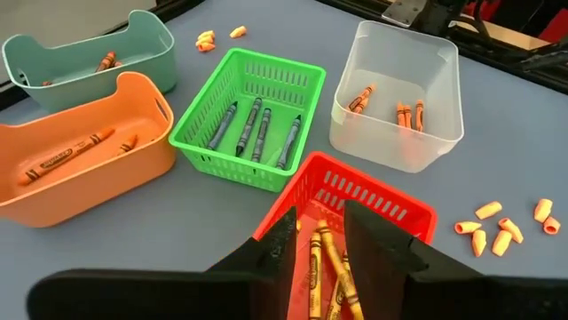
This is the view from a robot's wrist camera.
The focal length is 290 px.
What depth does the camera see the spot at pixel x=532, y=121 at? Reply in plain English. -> In camera coordinates, the spot at pixel x=532, y=121 has a depth of 385 millimetres.
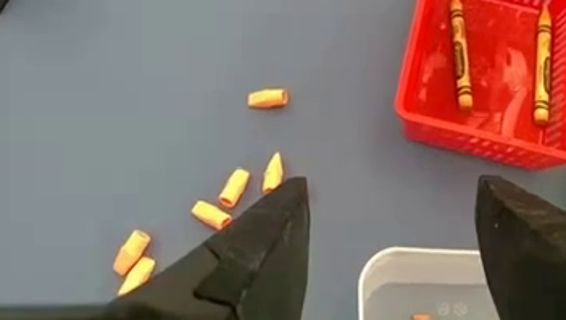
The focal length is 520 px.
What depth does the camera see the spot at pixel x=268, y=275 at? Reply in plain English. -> In camera coordinates, the spot at pixel x=268, y=275 has a depth of 73 millimetres.
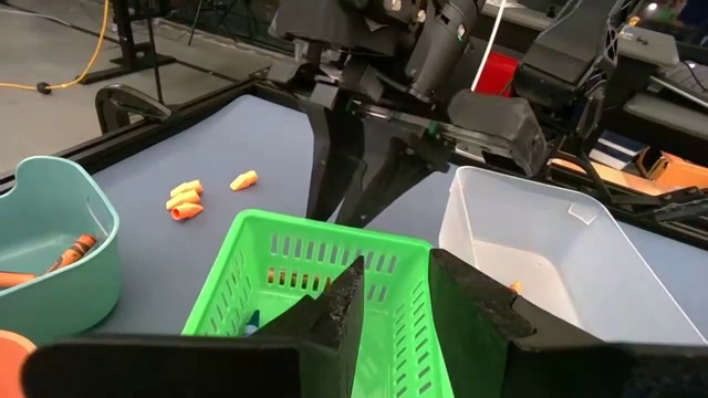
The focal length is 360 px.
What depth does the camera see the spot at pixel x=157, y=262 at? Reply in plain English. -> In camera coordinates, the spot at pixel x=157, y=262 has a depth of 241 millimetres.
